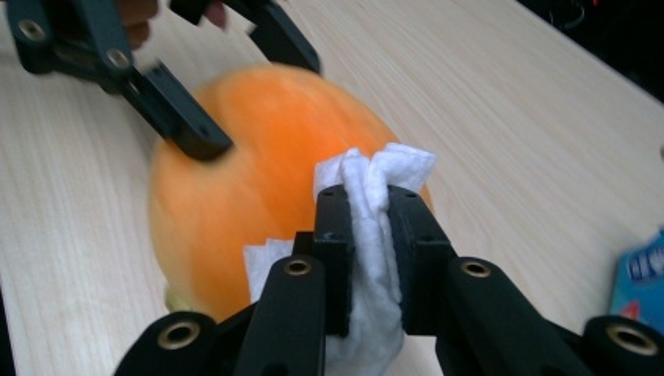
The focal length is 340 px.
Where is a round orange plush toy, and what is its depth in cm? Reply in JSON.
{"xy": [234, 201], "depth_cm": 10.7}
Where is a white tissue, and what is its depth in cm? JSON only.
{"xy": [360, 354], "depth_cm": 7.7}
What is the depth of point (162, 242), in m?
0.124
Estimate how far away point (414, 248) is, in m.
0.070
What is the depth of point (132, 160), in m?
0.212
